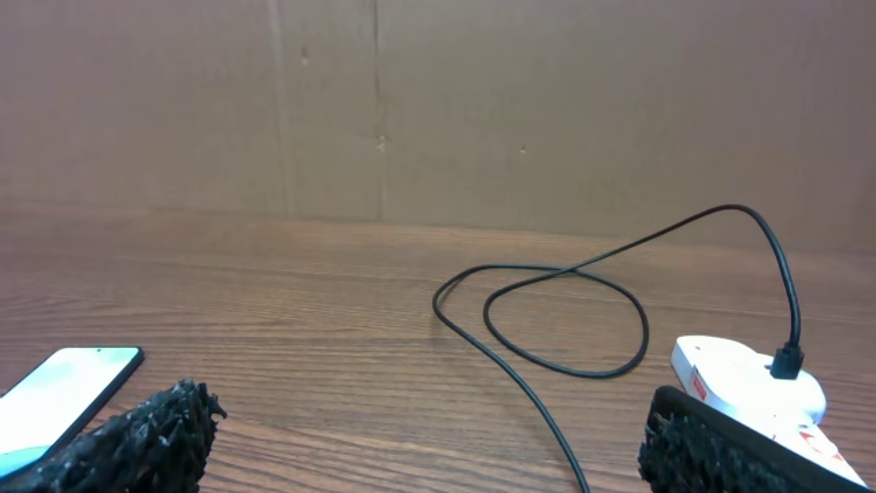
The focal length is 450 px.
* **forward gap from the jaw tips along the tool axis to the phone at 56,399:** 17.6 cm
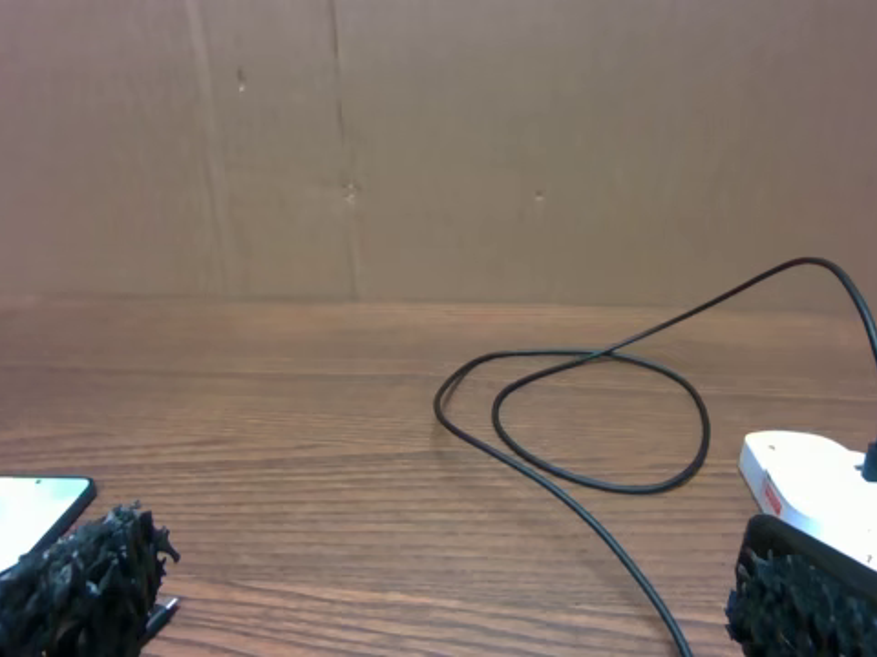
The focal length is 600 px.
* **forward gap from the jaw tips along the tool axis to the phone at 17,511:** 19.8 cm
